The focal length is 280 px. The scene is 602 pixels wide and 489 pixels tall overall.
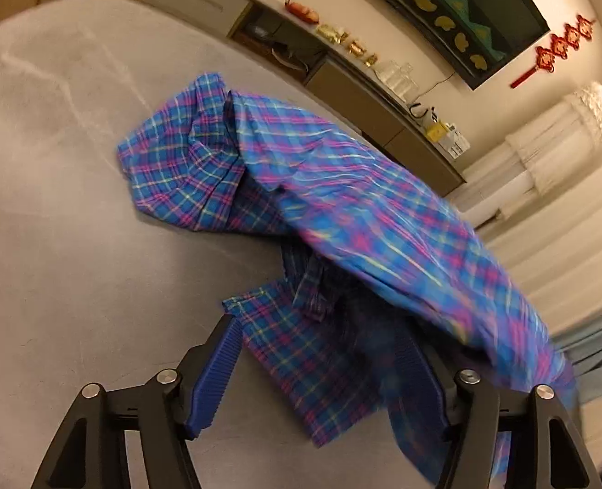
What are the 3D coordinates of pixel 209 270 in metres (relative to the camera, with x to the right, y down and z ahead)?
(-0.071, 0.020, 0.210)

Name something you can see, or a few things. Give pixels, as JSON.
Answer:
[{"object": "crumpled blue-and-pink plaid shirt", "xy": [193, 164]}, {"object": "grey stone-look table", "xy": [36, 218]}]

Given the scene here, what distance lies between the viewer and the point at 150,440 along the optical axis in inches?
1.94

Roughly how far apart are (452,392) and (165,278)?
0.19m

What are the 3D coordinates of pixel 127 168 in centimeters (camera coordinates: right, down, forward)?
(-14.7, -6.4, 20.1)

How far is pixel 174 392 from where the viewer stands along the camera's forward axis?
6.8 centimetres

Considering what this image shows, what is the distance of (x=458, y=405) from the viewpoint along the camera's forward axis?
6.1cm

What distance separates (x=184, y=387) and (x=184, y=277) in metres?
0.14

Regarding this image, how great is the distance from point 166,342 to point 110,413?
11.1cm

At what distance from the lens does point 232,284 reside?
8.50 inches

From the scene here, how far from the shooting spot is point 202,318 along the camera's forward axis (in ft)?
0.61

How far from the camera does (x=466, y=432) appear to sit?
1.90 inches

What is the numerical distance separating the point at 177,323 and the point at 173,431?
131mm

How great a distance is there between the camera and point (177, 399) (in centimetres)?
6.7

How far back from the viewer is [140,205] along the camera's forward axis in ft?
0.64
